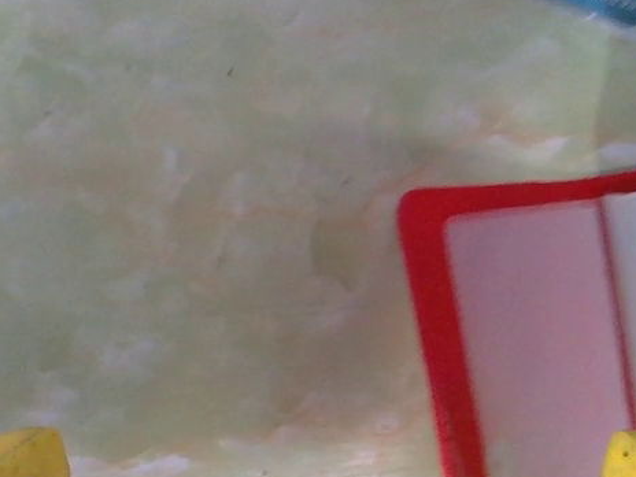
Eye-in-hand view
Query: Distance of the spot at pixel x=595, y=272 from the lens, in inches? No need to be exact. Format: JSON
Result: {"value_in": 6}
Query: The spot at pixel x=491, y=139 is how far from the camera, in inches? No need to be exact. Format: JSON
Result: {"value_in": 6}
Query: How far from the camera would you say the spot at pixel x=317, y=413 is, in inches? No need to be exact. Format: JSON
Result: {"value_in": 6}
